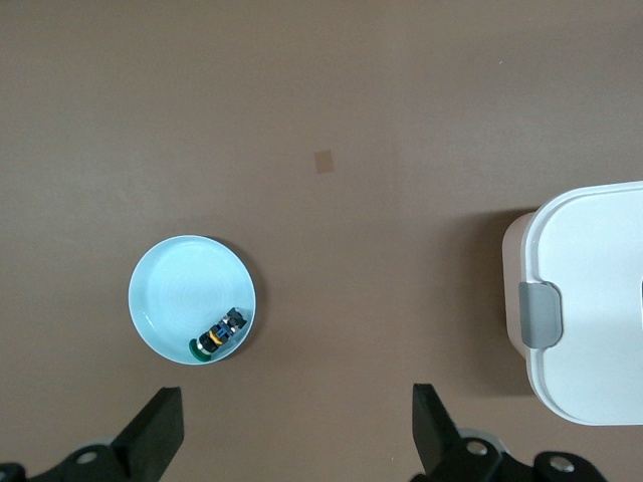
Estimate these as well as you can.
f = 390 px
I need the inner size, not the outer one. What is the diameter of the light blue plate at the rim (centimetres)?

17 centimetres

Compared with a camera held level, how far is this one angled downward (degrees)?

84 deg

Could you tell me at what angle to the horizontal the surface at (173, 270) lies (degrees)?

2 deg

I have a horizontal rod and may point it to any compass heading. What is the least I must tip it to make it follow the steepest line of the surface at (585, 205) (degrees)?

2 deg

